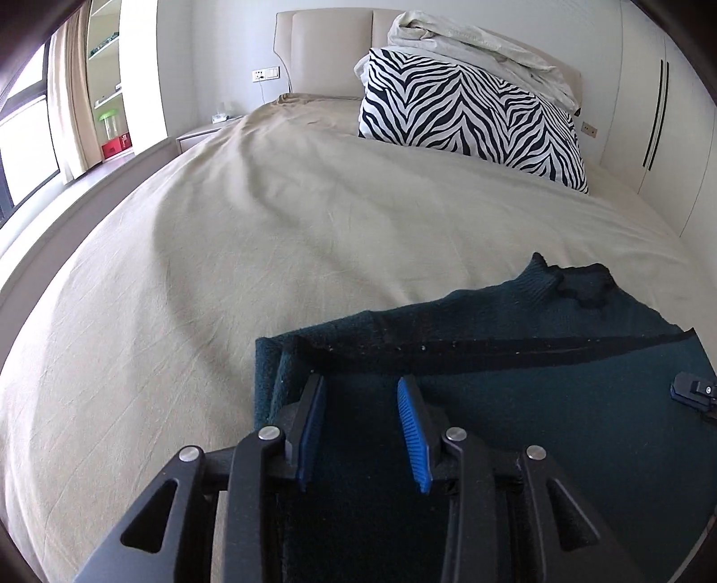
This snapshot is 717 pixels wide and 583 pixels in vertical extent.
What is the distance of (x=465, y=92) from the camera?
429mm

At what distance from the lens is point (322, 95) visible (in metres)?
1.139

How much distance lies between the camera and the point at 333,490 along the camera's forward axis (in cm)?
9.0

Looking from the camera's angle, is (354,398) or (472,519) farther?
(354,398)

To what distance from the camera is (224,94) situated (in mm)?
1192

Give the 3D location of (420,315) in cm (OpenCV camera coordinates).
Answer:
(3.4, 0.3, 15.6)

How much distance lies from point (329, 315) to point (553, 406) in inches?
5.74

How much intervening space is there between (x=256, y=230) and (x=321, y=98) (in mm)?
1340

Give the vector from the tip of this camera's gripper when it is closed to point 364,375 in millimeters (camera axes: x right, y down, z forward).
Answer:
(2, -5, -5)

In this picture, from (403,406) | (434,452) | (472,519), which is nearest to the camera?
(472,519)

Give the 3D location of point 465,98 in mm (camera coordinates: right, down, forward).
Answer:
(230, -463, 433)

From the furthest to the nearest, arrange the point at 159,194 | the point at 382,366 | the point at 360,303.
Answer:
the point at 159,194, the point at 360,303, the point at 382,366

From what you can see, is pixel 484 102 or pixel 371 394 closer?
pixel 371 394

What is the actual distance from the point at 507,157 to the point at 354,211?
1.521 ft

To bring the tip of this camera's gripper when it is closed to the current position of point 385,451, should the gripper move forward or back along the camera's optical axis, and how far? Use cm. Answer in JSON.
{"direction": "back", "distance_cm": 2.8}

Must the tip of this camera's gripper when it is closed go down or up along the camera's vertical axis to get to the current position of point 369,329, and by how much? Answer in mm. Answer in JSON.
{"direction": "up", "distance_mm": 25}

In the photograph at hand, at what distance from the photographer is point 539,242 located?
250mm

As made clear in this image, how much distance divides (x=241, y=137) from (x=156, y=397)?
612 mm

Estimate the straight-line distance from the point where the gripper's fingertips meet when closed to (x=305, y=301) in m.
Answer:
0.072

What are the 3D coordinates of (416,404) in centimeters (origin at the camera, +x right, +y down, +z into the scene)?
(2.0, 3.3, 9.3)

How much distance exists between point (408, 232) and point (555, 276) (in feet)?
0.443

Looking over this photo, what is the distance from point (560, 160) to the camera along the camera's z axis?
0.449 metres

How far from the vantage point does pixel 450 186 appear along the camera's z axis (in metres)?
0.323

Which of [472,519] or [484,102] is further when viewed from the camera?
[484,102]

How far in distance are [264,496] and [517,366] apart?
0.140m

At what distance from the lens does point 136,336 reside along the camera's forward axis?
14.1 centimetres

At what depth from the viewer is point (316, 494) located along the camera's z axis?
8.8 centimetres
